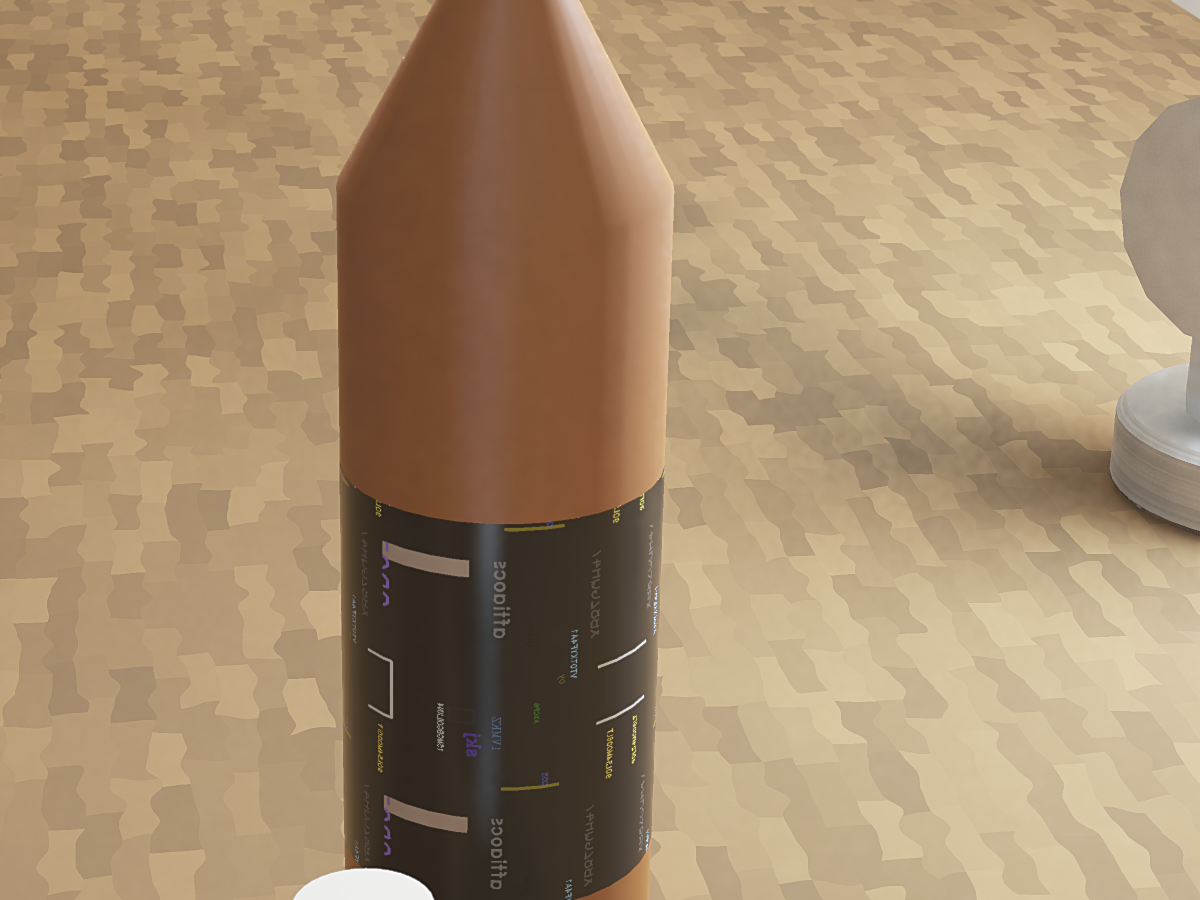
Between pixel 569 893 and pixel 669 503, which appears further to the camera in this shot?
pixel 669 503

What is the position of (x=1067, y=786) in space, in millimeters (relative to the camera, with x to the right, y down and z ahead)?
(154, 111, 899)

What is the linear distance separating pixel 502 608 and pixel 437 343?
74 mm

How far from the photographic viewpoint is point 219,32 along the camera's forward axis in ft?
5.96

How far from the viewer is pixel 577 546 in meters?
0.71

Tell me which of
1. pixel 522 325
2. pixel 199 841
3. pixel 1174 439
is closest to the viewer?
pixel 522 325

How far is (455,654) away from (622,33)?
3.849 ft

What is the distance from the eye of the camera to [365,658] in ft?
2.42

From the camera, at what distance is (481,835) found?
737mm

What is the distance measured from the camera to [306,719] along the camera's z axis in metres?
0.93

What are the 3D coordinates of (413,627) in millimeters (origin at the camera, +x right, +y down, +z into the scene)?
(-49, 47, 719)

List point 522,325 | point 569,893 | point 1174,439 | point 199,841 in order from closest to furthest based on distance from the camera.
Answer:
point 522,325 < point 569,893 < point 199,841 < point 1174,439

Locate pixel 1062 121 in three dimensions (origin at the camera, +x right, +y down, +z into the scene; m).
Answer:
(0.281, -0.199, 1.661)

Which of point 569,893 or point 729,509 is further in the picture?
point 729,509

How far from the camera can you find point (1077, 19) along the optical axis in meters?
1.91

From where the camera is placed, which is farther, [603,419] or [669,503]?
[669,503]

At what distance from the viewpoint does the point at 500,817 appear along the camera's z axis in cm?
73.5

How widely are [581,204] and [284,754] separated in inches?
11.68

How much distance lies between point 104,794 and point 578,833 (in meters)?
0.20

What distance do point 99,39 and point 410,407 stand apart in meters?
1.16

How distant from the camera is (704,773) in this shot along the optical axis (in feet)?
2.96

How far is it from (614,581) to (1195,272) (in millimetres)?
428

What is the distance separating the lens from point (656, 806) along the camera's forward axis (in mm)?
880
